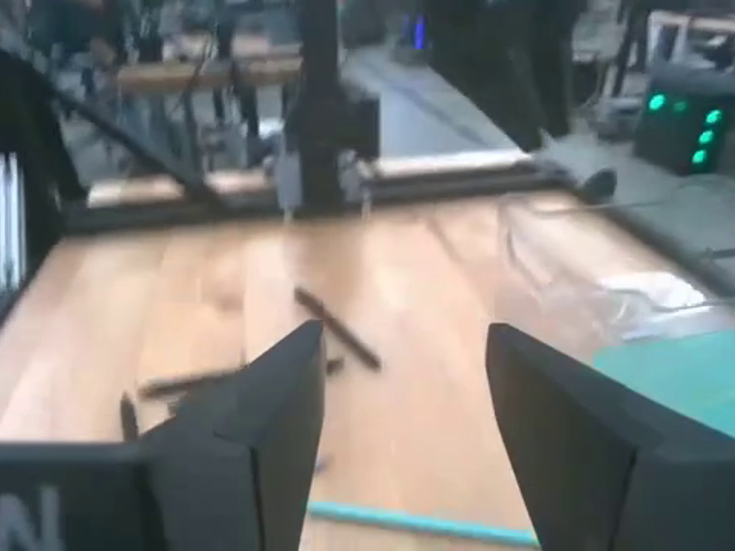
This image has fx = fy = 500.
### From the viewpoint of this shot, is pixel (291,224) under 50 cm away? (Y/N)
N

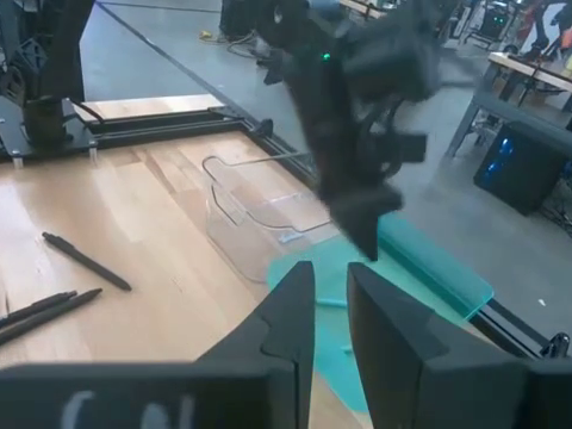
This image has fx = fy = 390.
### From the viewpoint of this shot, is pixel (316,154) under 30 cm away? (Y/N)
N

